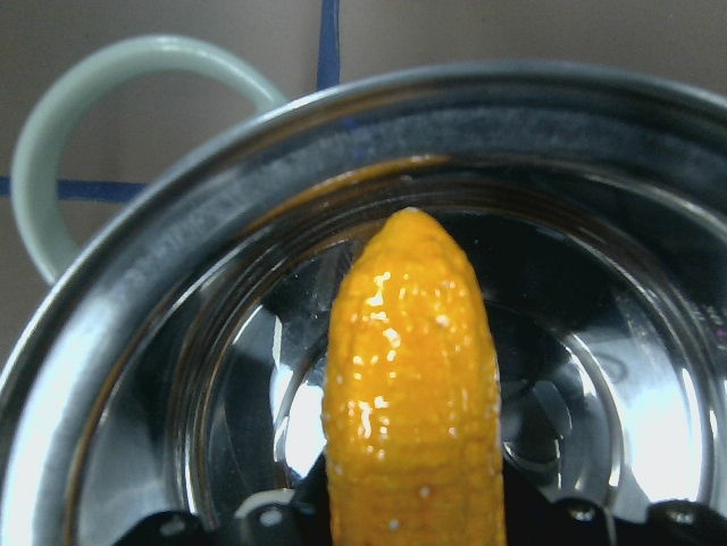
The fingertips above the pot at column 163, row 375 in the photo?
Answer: No
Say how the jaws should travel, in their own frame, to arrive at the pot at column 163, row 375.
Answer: Left 0.077m, then up 0.024m, then forward 0.011m
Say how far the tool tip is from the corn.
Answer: About 0.054m
